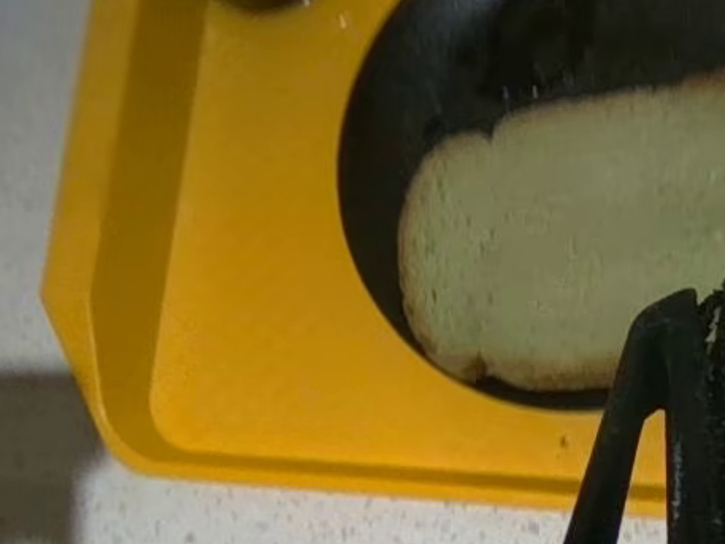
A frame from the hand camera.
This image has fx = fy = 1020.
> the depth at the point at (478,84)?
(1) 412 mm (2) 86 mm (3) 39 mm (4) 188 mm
1
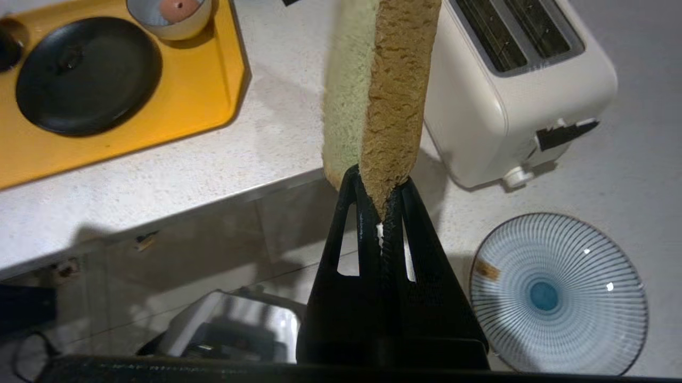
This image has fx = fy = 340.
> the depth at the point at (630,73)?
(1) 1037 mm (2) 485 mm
2
